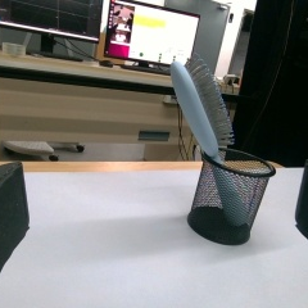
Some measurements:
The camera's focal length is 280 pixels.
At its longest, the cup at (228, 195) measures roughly 128 mm.
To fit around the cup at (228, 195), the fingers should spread 76 mm.
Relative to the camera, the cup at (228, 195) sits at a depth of 321 mm.
